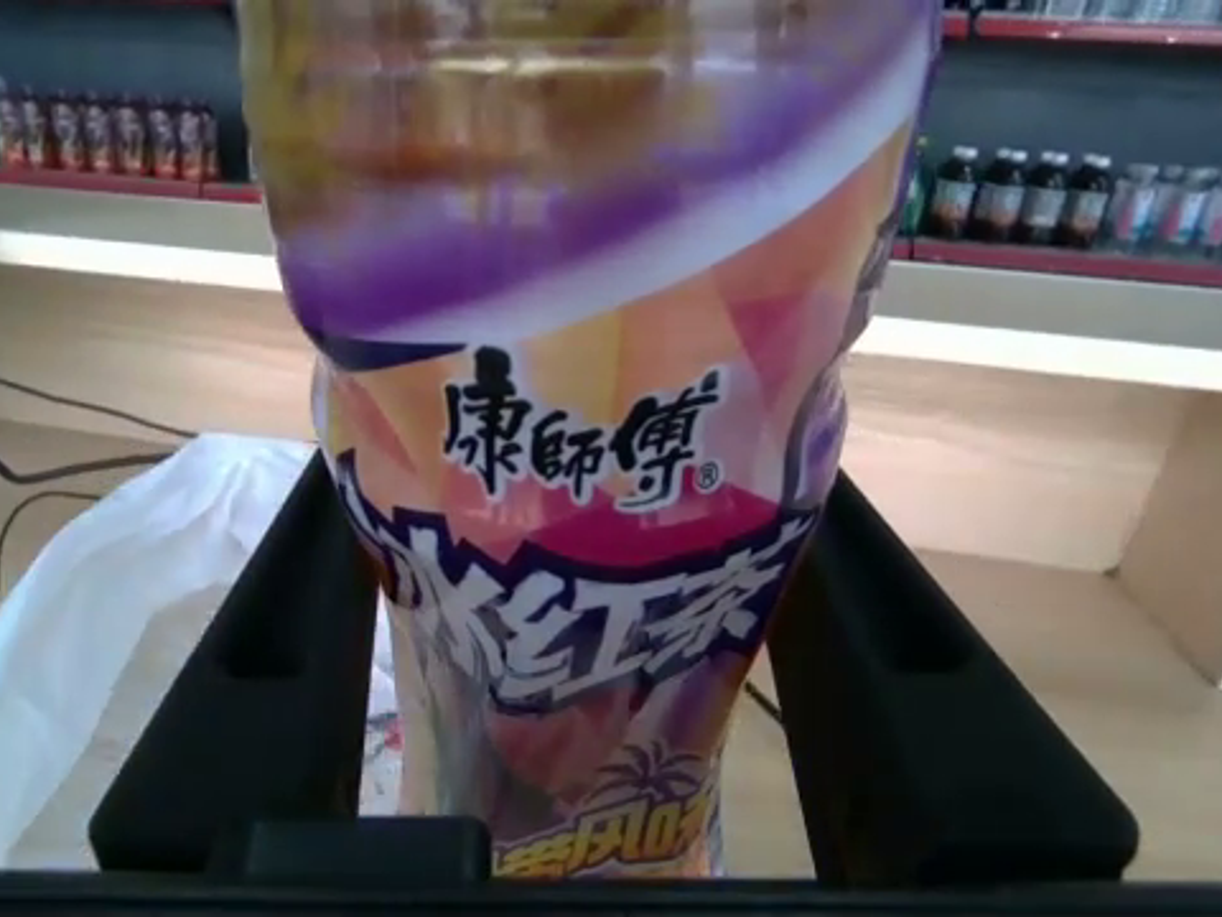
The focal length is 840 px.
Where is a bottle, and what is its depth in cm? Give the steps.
Pixel: (1047, 179)
Edge pixels: (1032, 243), (1055, 151)
Size in pixels = √((1055 - 1032)² + (243 - 151)²) = 95 px
Real size ≈ 17.4 cm
Depth = focal length · real size / size in pixels = 840 · 17.4 / 95 = 153.9 cm
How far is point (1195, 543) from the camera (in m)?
0.46
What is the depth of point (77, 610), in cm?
31.5
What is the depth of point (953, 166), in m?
1.62
